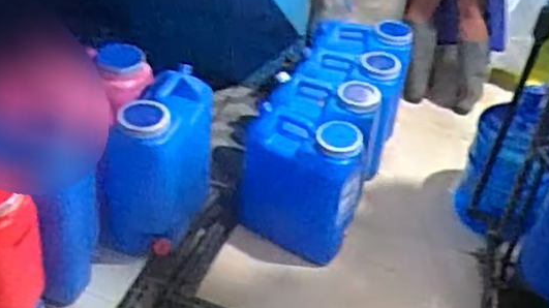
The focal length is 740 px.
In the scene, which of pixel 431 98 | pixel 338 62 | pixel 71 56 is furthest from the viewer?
pixel 431 98

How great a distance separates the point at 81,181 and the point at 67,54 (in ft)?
1.035

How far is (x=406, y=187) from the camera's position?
2.486 m

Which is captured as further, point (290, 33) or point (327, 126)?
point (290, 33)

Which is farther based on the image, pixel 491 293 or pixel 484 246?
pixel 484 246

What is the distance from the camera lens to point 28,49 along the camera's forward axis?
5.676ft

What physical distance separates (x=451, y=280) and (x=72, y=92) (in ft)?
4.053

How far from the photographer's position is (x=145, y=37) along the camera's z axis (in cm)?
264.0

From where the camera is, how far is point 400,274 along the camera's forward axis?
7.402 feet

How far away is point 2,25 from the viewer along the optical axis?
172.2 cm

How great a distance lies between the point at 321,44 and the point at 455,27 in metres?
0.534

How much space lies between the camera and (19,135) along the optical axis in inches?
71.22

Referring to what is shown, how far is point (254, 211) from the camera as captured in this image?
2.159 meters

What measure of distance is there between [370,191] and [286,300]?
21.98 inches

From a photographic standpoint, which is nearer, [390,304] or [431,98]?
[390,304]

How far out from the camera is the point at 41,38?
170.3 centimetres

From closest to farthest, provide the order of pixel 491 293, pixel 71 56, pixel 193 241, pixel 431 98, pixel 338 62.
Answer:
pixel 71 56 < pixel 491 293 < pixel 193 241 < pixel 338 62 < pixel 431 98

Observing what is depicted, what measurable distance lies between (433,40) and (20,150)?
158.0cm

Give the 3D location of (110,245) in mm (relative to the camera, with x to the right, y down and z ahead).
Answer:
(-410, 228, 1850)

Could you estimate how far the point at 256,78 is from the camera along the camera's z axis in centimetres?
260.6

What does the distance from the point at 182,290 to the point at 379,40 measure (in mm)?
1006

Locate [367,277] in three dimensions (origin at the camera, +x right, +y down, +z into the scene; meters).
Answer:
(0.280, 0.372, 2.245)

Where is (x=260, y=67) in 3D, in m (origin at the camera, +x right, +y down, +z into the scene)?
(-0.050, -0.300, 2.572)
